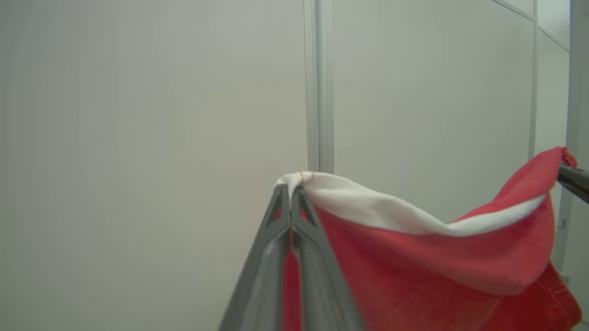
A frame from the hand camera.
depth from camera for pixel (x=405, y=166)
I'd estimate 22.3 inches.
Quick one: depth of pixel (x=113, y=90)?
Roughly 13.5 inches.
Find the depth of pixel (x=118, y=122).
Its depth is about 13.7 inches.
